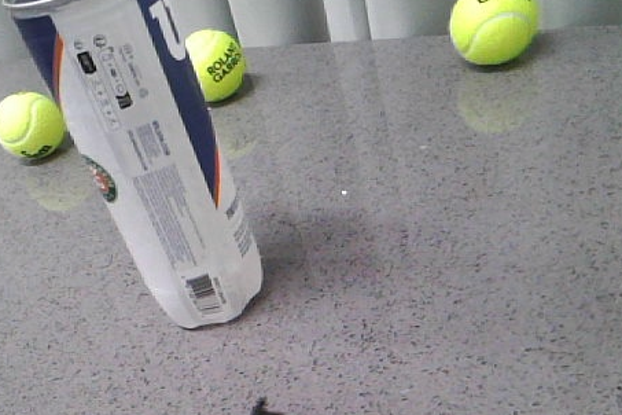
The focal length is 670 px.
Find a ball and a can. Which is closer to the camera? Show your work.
Ball: pixel (28, 118), depth ≈ 66.3 cm
Can: pixel (103, 40), depth ≈ 29.0 cm
Compare the depths: 29.0 < 66.3
Closer: can
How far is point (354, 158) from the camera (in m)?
0.53
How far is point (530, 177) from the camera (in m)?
0.45
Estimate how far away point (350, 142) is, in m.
0.55
